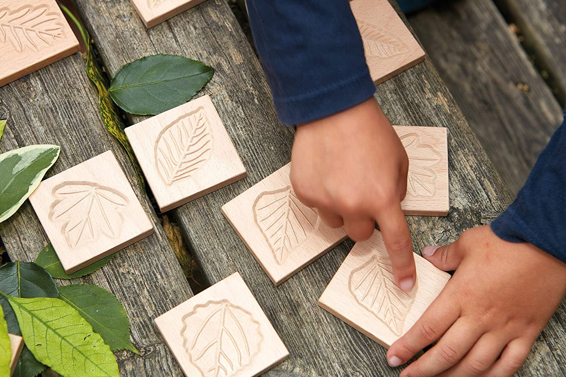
what is distance of the green leaf at [158, 83] to the camera
Tell me briefly. 19.6 in or so.
Say the depth of the dark blue fabric cuff at [324, 100]. Tell me briefly. Estimated at 17.0 in.
From the camera, how far is pixel [202, 79]? Tell me briefly. About 19.7 in from the camera.
So is pixel [219, 192] further from the camera than 9.7 in, would you say? Write 1 for yes and 0 for no. 1
Please estimate how far the dark blue fabric cuff at [324, 100] lies from pixel [211, 117]. Tell me briefly. Straight line: 3.7 in.
how far apart the green leaf at [158, 83] and pixel [219, 192]
Tell me briefly. Best guess: 3.5 in.
